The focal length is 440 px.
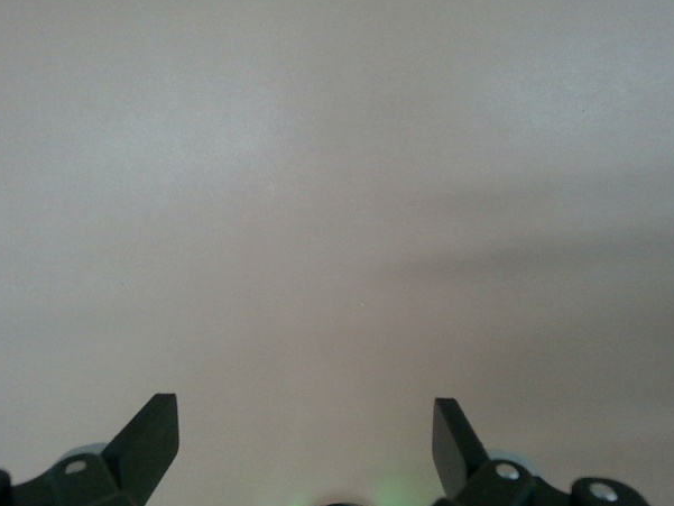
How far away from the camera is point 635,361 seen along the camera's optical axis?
643 mm

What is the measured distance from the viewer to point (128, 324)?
64.4 cm

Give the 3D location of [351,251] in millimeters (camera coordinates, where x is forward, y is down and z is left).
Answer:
(618, -1, -20)

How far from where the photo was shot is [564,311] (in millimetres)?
629

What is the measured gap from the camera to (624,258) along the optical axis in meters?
0.61

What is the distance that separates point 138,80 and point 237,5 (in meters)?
0.16

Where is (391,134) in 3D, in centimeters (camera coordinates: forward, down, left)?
(58.5, -15.9, -7.4)

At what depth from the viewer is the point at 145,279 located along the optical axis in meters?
0.63

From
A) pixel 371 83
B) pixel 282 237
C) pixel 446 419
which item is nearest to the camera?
pixel 446 419

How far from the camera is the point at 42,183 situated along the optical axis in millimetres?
605

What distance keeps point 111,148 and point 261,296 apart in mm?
292

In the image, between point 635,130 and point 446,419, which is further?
point 635,130

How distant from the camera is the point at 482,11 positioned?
55.4 centimetres

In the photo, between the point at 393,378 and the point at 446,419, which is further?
the point at 393,378

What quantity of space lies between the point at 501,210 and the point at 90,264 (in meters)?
0.59

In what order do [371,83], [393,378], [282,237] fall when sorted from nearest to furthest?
[371,83], [282,237], [393,378]

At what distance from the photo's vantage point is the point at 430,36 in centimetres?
56.1

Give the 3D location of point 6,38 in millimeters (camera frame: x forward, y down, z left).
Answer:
(569, -282, 436)

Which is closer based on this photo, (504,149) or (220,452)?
(504,149)

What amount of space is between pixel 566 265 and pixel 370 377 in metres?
0.33

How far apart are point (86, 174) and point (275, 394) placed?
1.374 feet

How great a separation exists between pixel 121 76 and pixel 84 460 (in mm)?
587

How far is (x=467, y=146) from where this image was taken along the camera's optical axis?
0.59 meters
